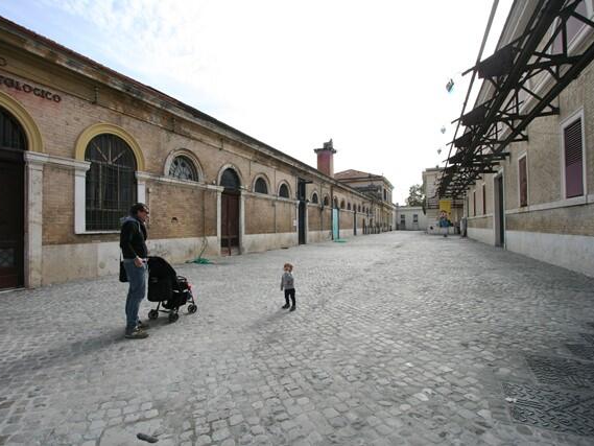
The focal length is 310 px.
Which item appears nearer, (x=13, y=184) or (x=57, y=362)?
(x=57, y=362)

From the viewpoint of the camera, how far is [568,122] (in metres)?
8.65

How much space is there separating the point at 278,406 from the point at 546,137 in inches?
471

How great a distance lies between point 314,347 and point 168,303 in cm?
246

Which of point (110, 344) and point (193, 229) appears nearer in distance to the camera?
point (110, 344)

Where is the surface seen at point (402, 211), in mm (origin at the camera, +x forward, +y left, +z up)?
(74242, -25130, 2748)

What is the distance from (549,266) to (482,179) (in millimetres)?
13554

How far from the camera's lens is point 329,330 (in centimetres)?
423

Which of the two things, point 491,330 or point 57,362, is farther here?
point 491,330

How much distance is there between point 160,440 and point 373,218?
4595 centimetres

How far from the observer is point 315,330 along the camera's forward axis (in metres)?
4.23

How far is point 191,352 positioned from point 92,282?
5.68 metres

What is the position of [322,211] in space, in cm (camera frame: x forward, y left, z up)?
(2595, -208, 97)

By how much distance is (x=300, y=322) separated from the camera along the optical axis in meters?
4.61

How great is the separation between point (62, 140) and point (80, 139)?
44 cm

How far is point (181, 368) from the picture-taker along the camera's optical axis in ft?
10.2

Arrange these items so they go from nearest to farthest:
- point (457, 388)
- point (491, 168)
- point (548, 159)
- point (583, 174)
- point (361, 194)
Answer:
point (457, 388) → point (583, 174) → point (548, 159) → point (491, 168) → point (361, 194)

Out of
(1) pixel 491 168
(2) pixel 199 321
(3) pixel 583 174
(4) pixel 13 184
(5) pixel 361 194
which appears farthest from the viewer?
(5) pixel 361 194

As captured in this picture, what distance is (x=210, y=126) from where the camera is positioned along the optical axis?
1271 centimetres

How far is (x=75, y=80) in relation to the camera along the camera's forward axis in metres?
7.78

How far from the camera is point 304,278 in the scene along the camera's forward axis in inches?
330

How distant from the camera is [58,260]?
7.37 metres

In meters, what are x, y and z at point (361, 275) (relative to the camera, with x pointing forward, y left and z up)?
(8.75, -1.82, -1.48)
